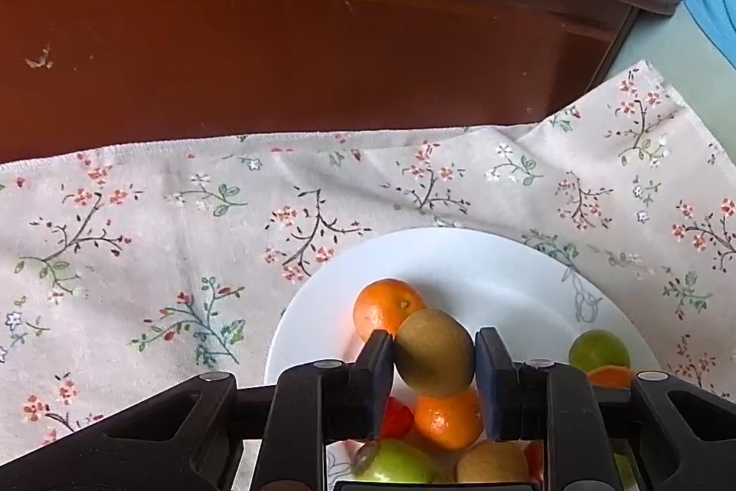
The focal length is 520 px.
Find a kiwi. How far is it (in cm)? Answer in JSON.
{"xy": [435, 356], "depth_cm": 14.1}
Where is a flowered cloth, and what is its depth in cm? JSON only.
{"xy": [48, 293], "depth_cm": 18.5}
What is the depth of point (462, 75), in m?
0.326
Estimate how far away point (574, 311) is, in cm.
28.0
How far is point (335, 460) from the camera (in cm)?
18.0
